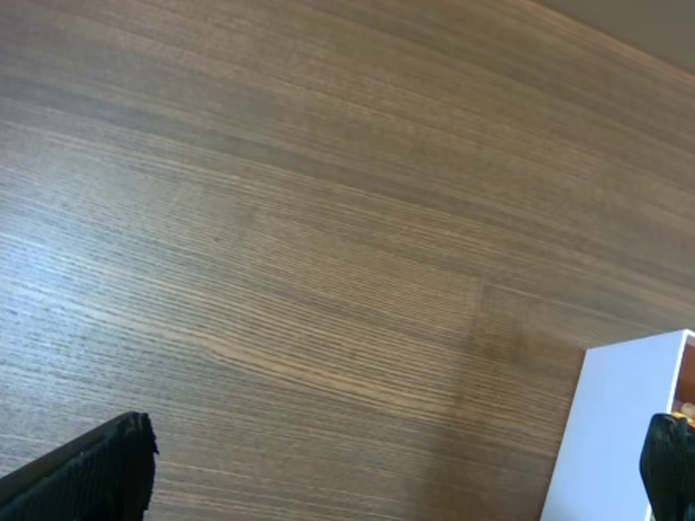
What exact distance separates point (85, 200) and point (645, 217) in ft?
1.353

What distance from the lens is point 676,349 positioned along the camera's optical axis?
26.4 cm

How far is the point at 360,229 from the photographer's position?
0.349 m

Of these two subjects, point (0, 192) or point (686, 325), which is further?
point (686, 325)

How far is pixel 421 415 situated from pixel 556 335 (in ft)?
0.385

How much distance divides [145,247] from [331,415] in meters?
0.151

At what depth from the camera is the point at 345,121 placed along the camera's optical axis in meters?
0.373

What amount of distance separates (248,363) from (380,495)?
0.110 metres

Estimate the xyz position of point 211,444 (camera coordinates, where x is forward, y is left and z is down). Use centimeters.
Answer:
(29.3, 7.5, 10.3)

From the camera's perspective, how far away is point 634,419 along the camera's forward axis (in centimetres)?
27.0

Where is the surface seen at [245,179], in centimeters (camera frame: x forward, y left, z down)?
(34.5, 6.6, -5.3)

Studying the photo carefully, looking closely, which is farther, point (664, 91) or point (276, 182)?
point (664, 91)

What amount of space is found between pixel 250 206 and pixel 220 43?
0.419 ft

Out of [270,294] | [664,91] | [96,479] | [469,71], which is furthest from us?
[664,91]

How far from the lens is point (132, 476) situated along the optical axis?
93 millimetres

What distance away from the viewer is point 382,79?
1.282 ft

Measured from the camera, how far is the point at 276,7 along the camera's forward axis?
0.393 meters

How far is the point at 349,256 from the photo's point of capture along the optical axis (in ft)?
1.121

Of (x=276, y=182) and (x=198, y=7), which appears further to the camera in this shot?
(x=198, y=7)

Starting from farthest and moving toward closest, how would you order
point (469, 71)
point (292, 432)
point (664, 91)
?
point (664, 91) > point (469, 71) > point (292, 432)

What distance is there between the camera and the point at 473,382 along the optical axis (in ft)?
1.087

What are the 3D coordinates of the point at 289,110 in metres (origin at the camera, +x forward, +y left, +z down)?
(0.367, 0.040, -0.106)

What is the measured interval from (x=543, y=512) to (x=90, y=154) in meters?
0.362
